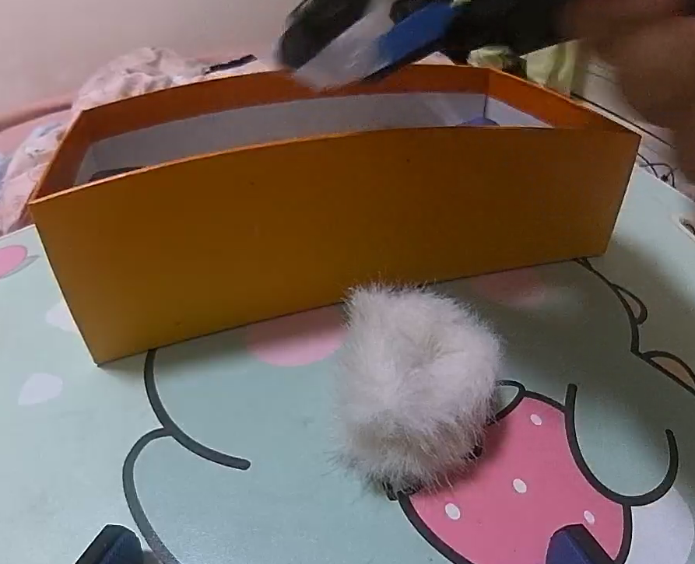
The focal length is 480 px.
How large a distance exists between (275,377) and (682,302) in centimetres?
19.2

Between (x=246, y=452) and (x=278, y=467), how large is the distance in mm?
10

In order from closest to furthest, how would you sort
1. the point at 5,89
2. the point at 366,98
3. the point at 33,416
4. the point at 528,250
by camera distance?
the point at 33,416, the point at 528,250, the point at 366,98, the point at 5,89

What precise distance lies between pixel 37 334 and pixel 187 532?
0.117 meters

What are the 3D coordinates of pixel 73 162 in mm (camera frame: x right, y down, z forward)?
(-111, -55, 172)

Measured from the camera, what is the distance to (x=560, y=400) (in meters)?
0.141

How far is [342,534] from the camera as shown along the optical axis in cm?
10.4

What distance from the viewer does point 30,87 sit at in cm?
107.8

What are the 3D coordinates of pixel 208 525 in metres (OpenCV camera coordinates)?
(-0.035, 0.059, 0.105)

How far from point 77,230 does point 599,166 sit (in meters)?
0.192

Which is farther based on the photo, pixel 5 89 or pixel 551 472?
pixel 5 89

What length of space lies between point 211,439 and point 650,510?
0.428ft

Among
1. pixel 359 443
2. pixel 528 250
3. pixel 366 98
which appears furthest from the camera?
pixel 366 98

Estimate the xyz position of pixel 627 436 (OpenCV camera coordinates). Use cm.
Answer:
(9.0, 4.5, 12.8)

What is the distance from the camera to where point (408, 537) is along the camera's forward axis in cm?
10.3

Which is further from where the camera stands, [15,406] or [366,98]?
[366,98]

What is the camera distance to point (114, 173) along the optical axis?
0.224 metres

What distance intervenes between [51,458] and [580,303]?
0.673ft

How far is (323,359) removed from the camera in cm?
15.4

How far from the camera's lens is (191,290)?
0.150 metres

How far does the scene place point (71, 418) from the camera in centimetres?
13.2

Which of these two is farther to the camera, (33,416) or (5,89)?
(5,89)

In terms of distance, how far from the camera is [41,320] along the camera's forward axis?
0.175m
